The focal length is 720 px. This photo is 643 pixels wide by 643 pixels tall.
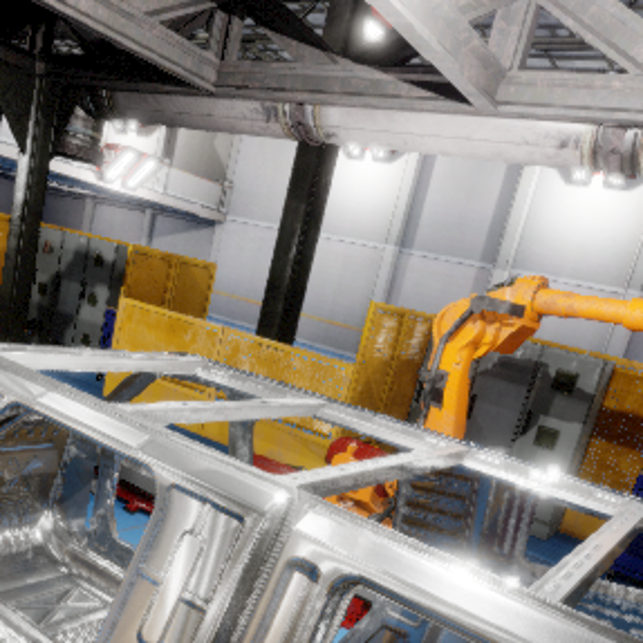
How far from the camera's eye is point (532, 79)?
13.6ft

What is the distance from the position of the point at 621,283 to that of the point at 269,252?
12819mm

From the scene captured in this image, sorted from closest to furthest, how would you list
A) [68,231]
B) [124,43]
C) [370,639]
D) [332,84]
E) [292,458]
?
1. [370,639]
2. [124,43]
3. [332,84]
4. [292,458]
5. [68,231]

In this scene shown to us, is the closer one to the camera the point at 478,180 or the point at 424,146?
the point at 424,146

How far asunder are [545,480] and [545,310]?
7.49ft

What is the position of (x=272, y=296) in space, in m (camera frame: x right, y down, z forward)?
(-0.73, -0.28, 10.27)

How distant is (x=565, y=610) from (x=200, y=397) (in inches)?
339

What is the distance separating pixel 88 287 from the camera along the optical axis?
12705 mm

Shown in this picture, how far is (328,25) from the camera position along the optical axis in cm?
1016

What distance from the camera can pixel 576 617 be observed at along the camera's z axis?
48.8 inches

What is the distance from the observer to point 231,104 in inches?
211

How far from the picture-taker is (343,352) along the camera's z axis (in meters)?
27.1

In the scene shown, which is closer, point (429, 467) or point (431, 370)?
point (429, 467)

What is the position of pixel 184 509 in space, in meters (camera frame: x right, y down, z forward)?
(-0.32, 0.44, 1.60)

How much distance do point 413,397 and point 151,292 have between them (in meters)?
4.35

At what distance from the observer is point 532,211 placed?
24.2 meters

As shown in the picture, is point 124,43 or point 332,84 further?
point 332,84

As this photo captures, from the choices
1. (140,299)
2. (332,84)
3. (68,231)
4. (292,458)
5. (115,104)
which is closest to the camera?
(332,84)

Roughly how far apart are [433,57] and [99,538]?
10.0 ft

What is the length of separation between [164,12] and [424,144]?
1782 mm

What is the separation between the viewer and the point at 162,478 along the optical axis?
5.48 feet

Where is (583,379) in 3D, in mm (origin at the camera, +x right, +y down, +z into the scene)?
(2942, 725, 8449)

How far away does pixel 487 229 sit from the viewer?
2487cm
